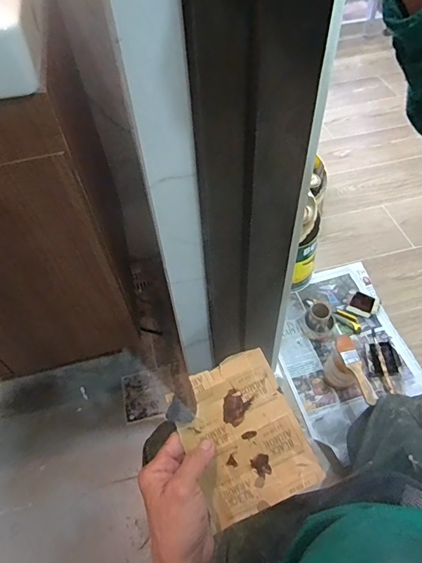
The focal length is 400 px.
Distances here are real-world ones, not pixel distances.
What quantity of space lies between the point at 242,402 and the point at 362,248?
3.219 ft

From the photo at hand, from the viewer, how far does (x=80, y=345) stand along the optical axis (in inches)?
31.93

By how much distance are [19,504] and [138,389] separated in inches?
13.85

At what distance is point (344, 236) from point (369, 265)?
0.443 ft

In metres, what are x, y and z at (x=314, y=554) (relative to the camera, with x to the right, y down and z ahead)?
(0.111, 0.293, 0.430)

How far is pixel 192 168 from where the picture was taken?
405 millimetres

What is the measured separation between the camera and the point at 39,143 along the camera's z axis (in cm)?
48.4

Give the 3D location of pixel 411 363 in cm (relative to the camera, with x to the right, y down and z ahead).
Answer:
(51.0, 20.9, 101.7)

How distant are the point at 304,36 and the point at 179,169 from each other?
0.526 ft

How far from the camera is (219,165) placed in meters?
0.400

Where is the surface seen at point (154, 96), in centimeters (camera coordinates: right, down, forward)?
(-4.8, -15.6, 33.9)

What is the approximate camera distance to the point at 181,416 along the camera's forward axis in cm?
39.4

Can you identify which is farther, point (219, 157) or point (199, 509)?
point (219, 157)

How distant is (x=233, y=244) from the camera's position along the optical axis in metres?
0.487

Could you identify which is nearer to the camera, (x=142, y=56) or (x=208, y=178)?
(x=142, y=56)

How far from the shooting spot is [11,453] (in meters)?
0.950

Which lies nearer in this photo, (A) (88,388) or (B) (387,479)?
(B) (387,479)

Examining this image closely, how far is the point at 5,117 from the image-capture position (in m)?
0.457

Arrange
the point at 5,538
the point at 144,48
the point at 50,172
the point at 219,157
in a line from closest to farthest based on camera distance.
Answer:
the point at 144,48
the point at 219,157
the point at 50,172
the point at 5,538

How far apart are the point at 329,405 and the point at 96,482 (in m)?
0.574

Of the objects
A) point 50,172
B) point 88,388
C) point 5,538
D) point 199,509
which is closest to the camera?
point 199,509

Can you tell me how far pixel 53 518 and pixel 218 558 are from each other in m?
0.459

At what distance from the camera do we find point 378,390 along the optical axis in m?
0.977
